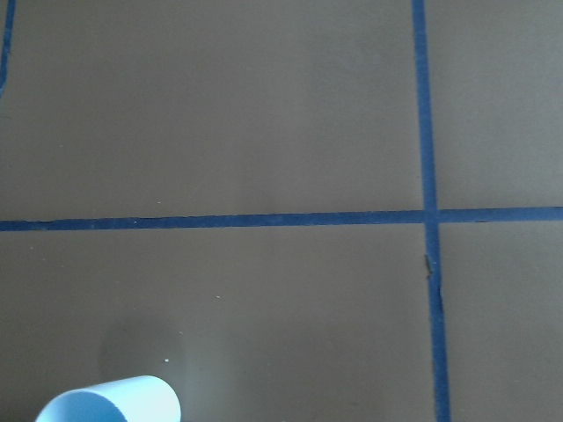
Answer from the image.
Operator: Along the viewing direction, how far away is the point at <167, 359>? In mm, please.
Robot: 333 mm.
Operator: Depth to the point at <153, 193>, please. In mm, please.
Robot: 357 mm.
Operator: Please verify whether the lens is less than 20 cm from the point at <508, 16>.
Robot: No.
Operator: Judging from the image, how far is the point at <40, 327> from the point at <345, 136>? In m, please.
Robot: 0.313 m.
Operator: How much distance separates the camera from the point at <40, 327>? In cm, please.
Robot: 35.7 cm.
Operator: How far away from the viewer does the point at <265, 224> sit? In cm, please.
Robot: 33.5 cm.
